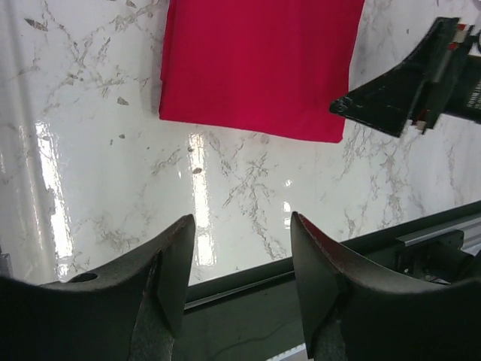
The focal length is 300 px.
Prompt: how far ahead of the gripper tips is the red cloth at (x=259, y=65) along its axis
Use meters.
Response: 0.229 meters.

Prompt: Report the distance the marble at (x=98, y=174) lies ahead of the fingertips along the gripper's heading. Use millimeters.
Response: 108 millimeters.

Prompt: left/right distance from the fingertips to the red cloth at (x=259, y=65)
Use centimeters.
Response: Right: 1.9 centimeters.

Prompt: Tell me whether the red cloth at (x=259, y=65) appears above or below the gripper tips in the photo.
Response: Above.

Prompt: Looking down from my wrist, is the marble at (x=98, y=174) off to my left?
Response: Yep.

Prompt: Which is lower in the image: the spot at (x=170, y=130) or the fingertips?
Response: The fingertips.

